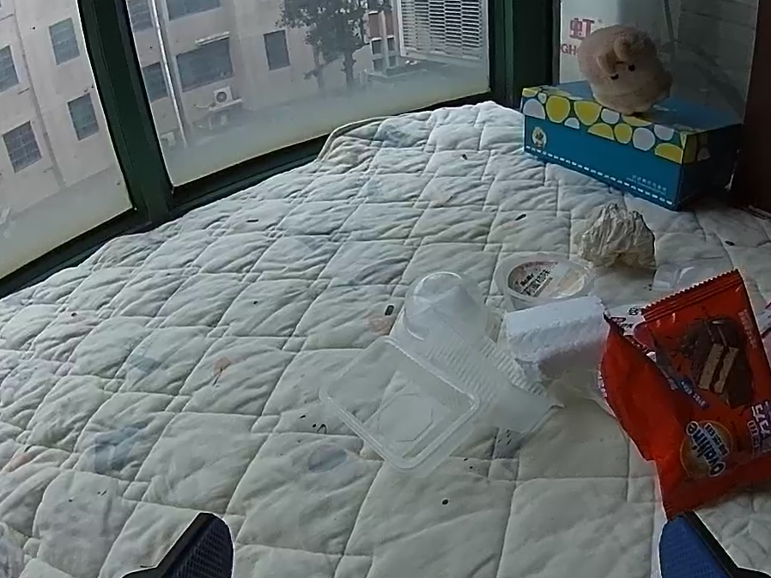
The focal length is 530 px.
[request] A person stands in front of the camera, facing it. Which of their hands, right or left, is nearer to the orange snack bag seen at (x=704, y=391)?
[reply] Left
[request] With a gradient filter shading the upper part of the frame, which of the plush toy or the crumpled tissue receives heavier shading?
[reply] The plush toy
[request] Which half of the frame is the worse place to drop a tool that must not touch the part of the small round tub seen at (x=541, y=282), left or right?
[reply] Right
